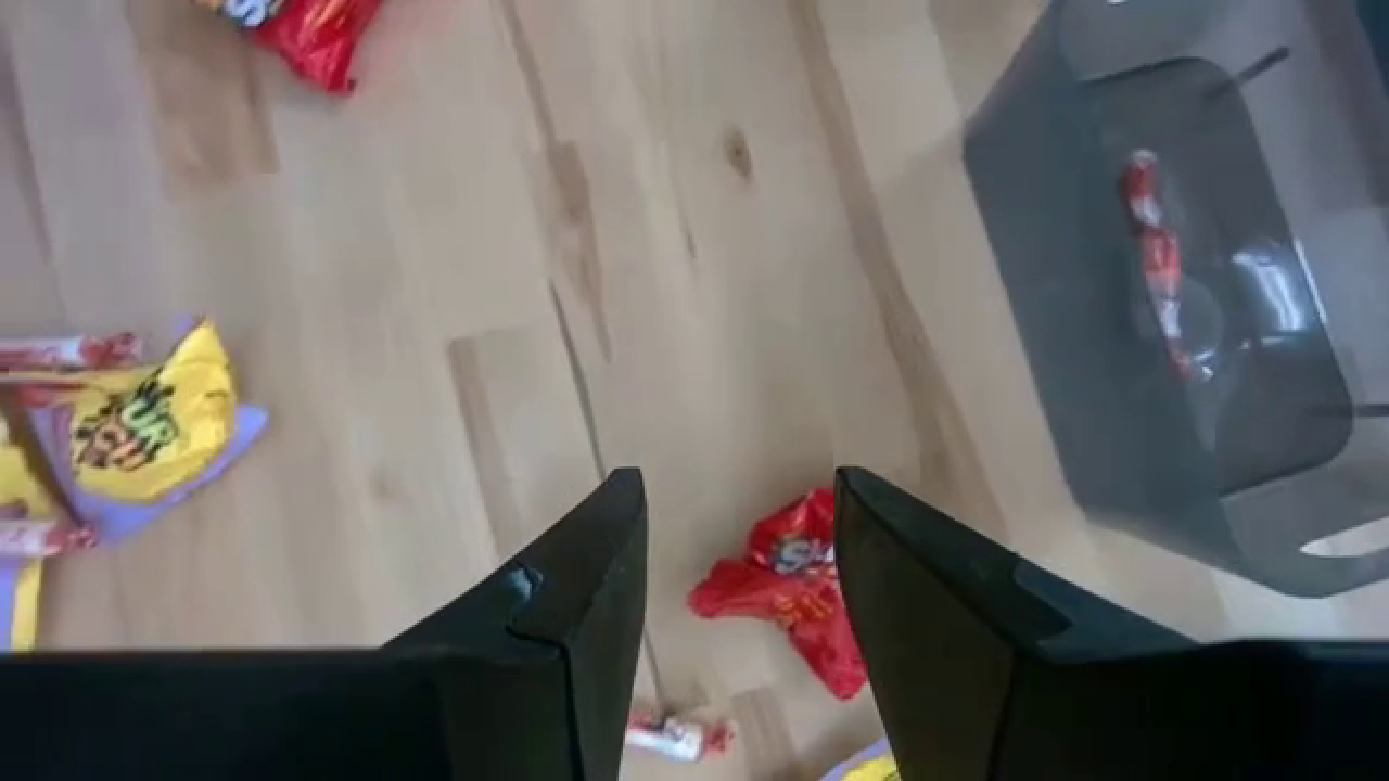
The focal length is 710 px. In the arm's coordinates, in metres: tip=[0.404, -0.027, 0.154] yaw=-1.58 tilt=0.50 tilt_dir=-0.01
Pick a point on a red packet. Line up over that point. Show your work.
Red packet: at (786, 586)
Spot straight below the gripper: (718, 495)
Gap right in the image ≈ 0.022 m
Gap up in the image ≈ -0.031 m
Image right, in the arm's axes = (cos(yaw), sin(yaw)) = (cos(-1.58), sin(-1.58)) = (-0.009, -1.000)
Image up, in the arm's axes = (-sin(yaw), cos(yaw)) = (1.000, -0.009)
Move = gap right × image right + gap up × image up = 0.022 × (-0.009, -1.000) + (-0.031) × (1.000, -0.009) = (-0.031, -0.022) m
New position = tip + move = (0.404, -0.027) + (-0.031, -0.022) = (0.373, -0.049) m
Distance to move = √((-0.031)² + (-0.022)²) = 0.038 m
Lined up to begin with (within 0.02 m)? 0.038 ≥ 0.02, so no
